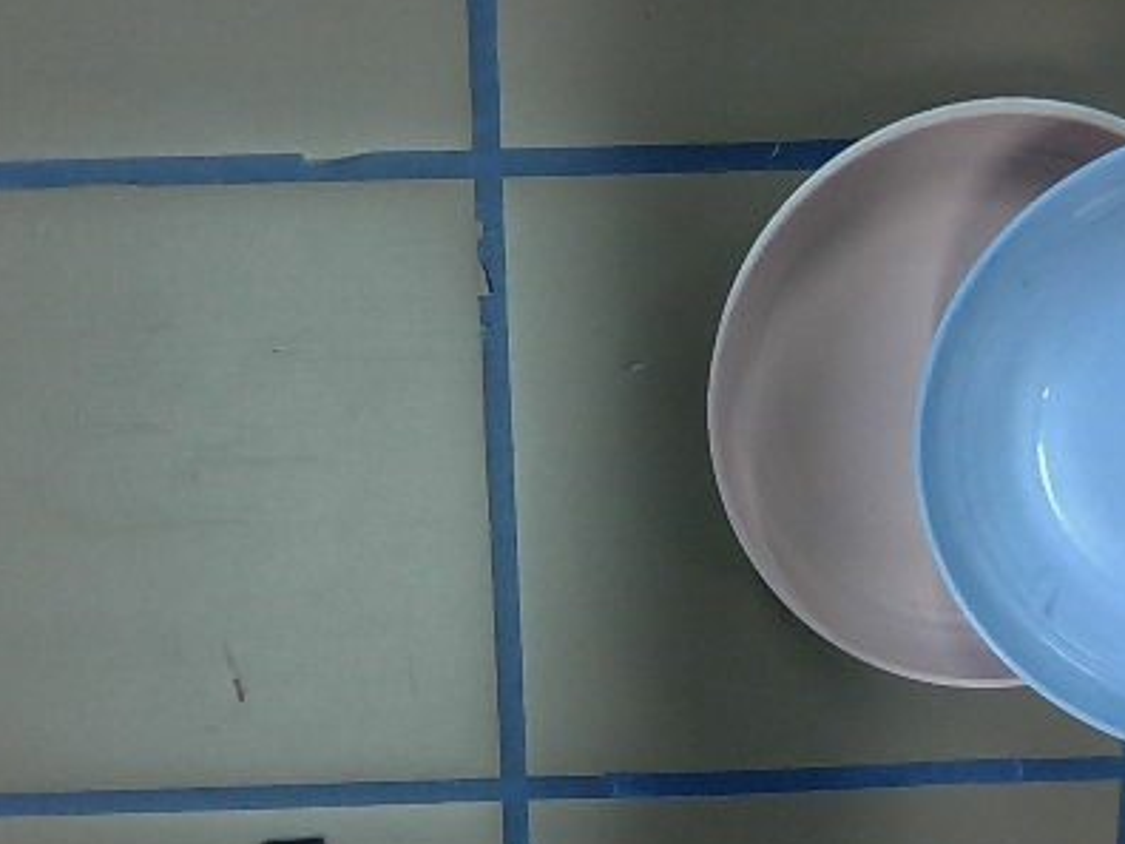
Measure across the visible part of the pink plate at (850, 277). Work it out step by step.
Actual span ~ 19.4 cm
Edge pixels: (835, 639), (961, 103)
Apparent span = sqrt((961 - 835)**2 + (639 - 103)**2) = 551 px
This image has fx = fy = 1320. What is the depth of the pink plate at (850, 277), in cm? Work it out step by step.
Distance = focal length * actual span / apparent span = 1320 * 19.4 / 551 = 46.5 cm
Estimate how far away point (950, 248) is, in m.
0.470
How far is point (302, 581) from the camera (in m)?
0.495
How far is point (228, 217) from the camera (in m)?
0.468
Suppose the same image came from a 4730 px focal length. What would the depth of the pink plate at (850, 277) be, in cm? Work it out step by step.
Distance = focal length * actual span / apparent span = 4730 * 19.4 / 551 = 166.5 cm
